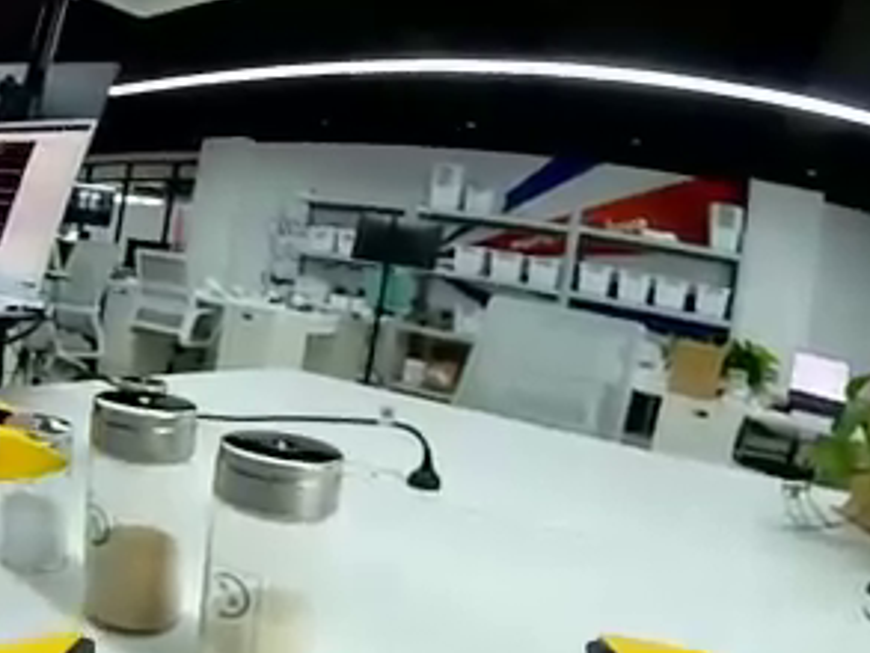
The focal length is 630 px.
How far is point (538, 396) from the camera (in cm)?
155.3
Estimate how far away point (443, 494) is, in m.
0.642
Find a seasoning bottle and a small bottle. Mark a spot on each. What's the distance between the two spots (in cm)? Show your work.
Seasoning bottle: at (144, 491), depth ≈ 28.8 cm
Small bottle: at (280, 482), depth ≈ 24.4 cm
Gap in the image plane ≈ 7.4 cm
Depth gap = 28.8 - 24.4 = 4.4 cm
Distance = √(gap in the image plane² + depth gap²) = √(7.4² + 4.4²) = 8.6 cm
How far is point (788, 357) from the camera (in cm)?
418.0
